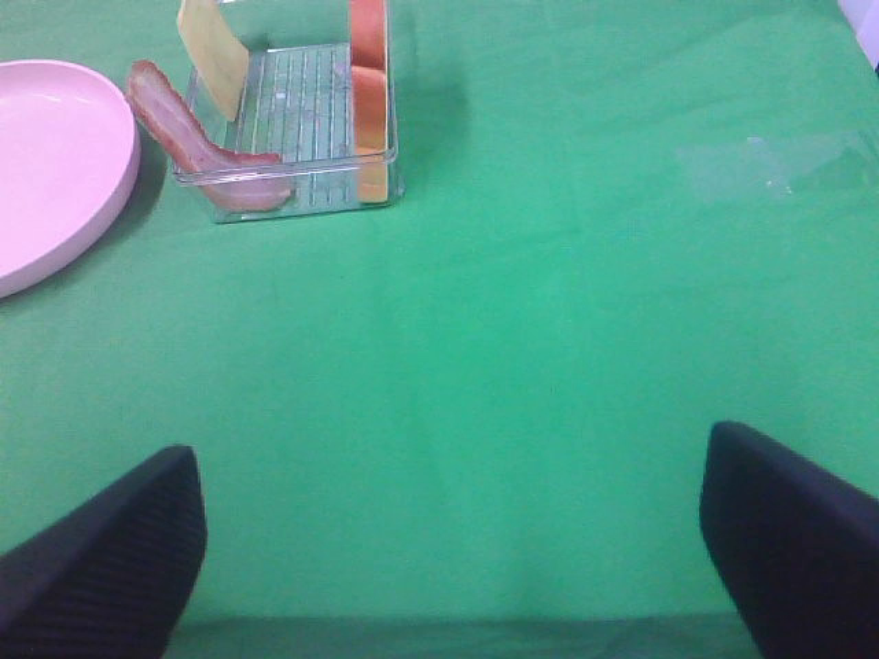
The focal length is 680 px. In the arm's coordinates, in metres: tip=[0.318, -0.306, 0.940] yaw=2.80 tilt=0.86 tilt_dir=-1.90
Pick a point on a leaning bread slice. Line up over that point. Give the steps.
Leaning bread slice: pixel (367, 96)
Where the gripper would land: (434, 599)
Gap right in the image ≈ -0.035 m
Gap up in the image ≈ 0.241 m
Image right, in the arm's axes = (cos(yaw), sin(yaw)) = (cos(2.80), sin(2.80)) = (-0.942, 0.335)
Image up, in the arm's axes = (-sin(yaw), cos(yaw)) = (-0.335, -0.942)
Move = gap right * image right + gap up * image up = -0.035 * (-0.942, 0.335) + 0.241 * (-0.335, -0.942) = (-0.048, -0.239) m
New position = tip + move = (0.318, -0.306) + (-0.048, -0.239) = (0.270, -0.545) m
Distance to move = sqrt((-0.048)^2 + (-0.239)^2) = 0.244 m
Lined up before moving (within 0.02 m)? 0.244 >= 0.02, so no
